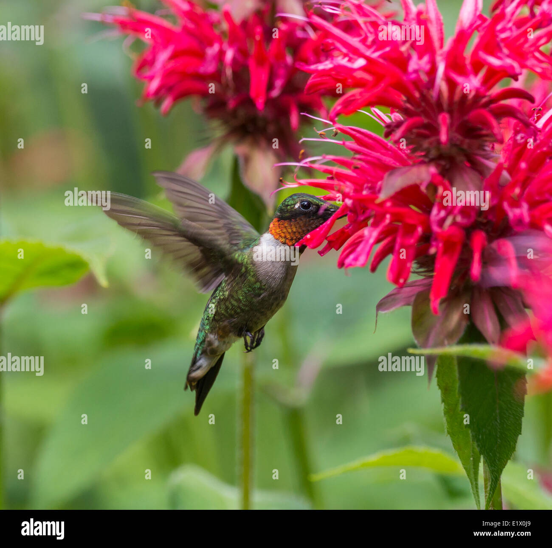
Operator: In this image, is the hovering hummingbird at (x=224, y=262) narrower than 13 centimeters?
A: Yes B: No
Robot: A: Yes
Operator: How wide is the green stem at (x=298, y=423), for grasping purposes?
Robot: 0.7 centimeters
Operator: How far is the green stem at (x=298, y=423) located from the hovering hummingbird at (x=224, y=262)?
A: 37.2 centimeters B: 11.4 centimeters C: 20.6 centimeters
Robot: B: 11.4 centimeters
